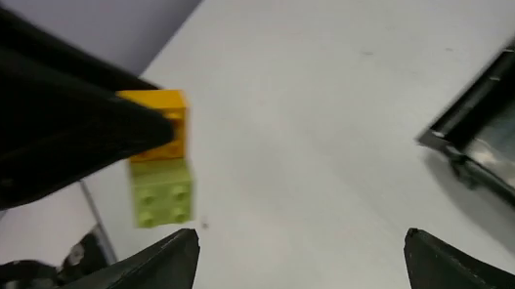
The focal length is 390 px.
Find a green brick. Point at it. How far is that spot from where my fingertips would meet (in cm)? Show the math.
Where the fingertips would meet: at (299, 237), depth ~ 14.9 cm
Green brick: at (160, 182), depth ~ 19.4 cm
Ahead = object depth - fingertip depth = 19.4 - 14.9 = 4.5 cm
Right of the fingertips ~ -7.0 cm
Down from the fingertips ~ -2.1 cm
Distance = sqrt(ahead**2 + right**2 + down**2) = sqrt(4.5**2 + (-7.0)**2 + (-2.1)**2) = 8.6 cm
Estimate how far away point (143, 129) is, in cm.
18.1
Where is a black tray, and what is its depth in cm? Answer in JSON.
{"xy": [496, 145], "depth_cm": 33.7}
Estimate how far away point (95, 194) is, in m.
0.579
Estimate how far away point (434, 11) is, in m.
0.396
